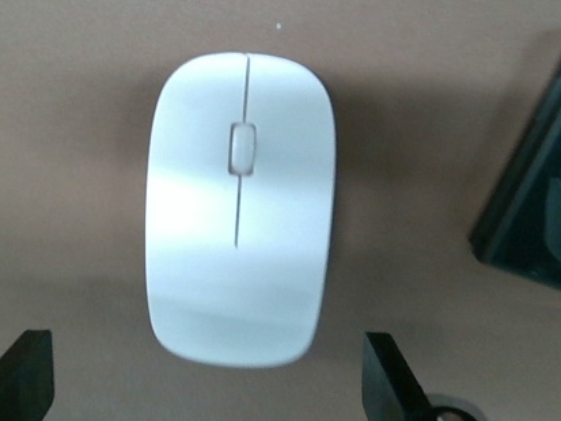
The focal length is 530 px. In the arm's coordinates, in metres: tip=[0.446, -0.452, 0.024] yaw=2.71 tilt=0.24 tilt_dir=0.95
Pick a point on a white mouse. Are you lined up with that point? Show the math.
White mouse: pixel (238, 208)
Spot straight below the gripper: (214, 308)
Offset right in the picture ≈ 0.009 m
Offset up in the picture ≈ 0.038 m
Picture right, in the arm's axes = (cos(yaw), sin(yaw)) = (cos(2.71), sin(2.71)) = (-0.908, 0.418)
Picture up, in the arm's axes = (-sin(yaw), cos(yaw)) = (-0.418, -0.908)
Move = offset right × picture right + offset up × picture up = 0.009 × (-0.908, 0.418) + 0.038 × (-0.418, -0.908) = (-0.024, -0.031) m
Goal = tip + move = (0.446, -0.452) + (-0.024, -0.031) = (0.422, -0.483) m
Length of the move = √((-0.024)² + (-0.031)²) = 0.039 m
Lined up (within 0.02 m)? 0.039 ≥ 0.02, so no
